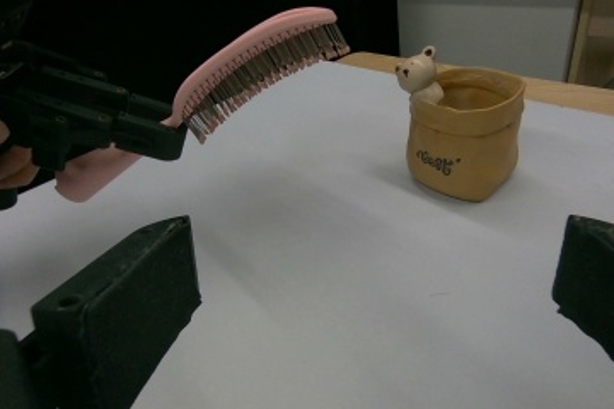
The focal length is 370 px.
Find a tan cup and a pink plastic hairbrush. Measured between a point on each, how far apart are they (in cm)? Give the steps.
Tan cup: at (463, 150), depth ≈ 25.3 cm
Pink plastic hairbrush: at (297, 40), depth ≈ 22.0 cm
Difference in the image plane ≈ 12.5 cm
Depth difference = 25.3 − 22.0 = 3.3 cm
Total distance = √(difference in the image plane² + depth difference²) = √(12.5² + 3.3²) = 12.9 cm
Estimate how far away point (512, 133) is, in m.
0.256
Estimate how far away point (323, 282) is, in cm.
25.0
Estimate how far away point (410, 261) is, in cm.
24.9
